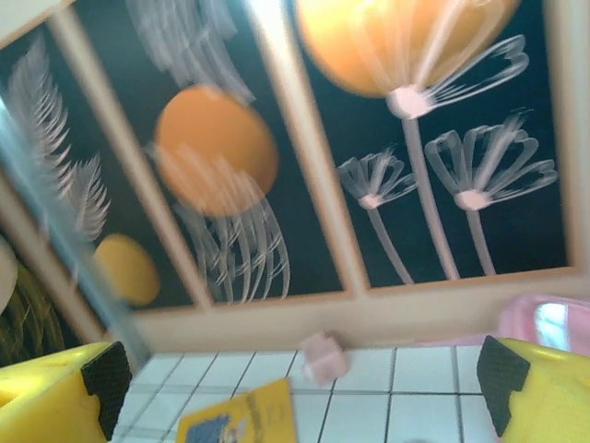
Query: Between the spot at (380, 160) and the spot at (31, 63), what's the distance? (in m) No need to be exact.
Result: Approximately 0.65 m
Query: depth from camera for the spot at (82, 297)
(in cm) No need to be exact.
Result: Approximately 84 cm
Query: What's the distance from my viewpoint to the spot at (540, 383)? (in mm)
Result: Approximately 71 mm
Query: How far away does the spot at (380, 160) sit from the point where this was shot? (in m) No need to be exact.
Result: Approximately 0.55 m
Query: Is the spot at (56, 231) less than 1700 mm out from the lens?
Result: Yes
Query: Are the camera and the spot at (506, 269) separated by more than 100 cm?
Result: No
